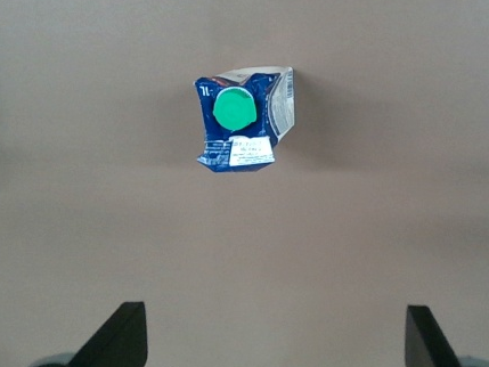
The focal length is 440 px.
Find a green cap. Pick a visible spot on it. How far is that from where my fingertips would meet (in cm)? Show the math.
Where the fingertips would meet: pixel (280, 316), depth: about 16.4 cm
Green cap: pixel (234, 111), depth: about 34.3 cm
Ahead = object depth - fingertip depth = 34.3 - 16.4 = 17.9 cm
Right of the fingertips: about -4.8 cm
Down from the fingertips: about -9.4 cm
Straight-line distance = sqrt(ahead^2 + right^2 + down^2) = sqrt(17.9^2 + (-4.8)^2 + (-9.4)^2) = 20.8 cm
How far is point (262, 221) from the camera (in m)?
0.577
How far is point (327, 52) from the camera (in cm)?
52.5
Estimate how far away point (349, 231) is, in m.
0.577
